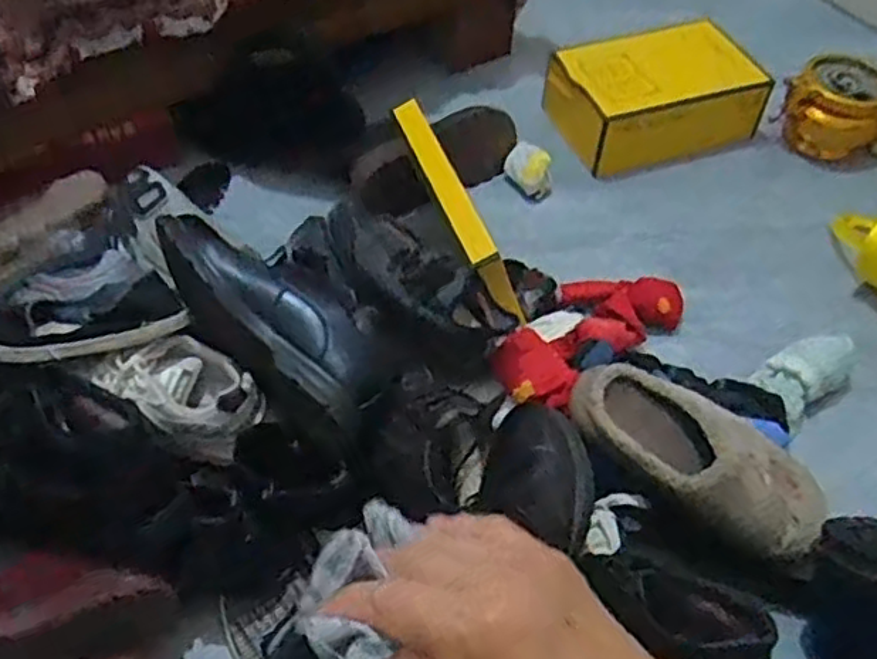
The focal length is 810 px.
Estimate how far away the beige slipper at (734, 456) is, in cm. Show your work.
Opposite edges: (576, 380), (821, 532)
True size parallel to the image plane ~ 28.4 cm
Size in pixels = sqrt((821 - 576)**2 + (532 - 380)**2) = 288 px
Distance from the camera = focal length * true size / size in pixels = 810 * 28.4 / 288 = 79.9 cm
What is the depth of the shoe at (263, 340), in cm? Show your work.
Opposite edges: (157, 219), (360, 427)
True size parallel to the image plane ~ 28.3 cm
Size in pixels = sqrt((360 - 157)**2 + (427 - 219)**2) = 291 px
Distance from the camera = focal length * true size / size in pixels = 810 * 28.3 / 291 = 78.8 cm
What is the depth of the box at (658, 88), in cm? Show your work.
Opposite edges: (550, 119), (769, 74)
True size parallel to the image plane ~ 34.1 cm
Size in pixels = sqrt((769 - 550)**2 + (119 - 74)**2) = 224 px
Distance from the camera = focal length * true size / size in pixels = 810 * 34.1 / 224 = 123.3 cm
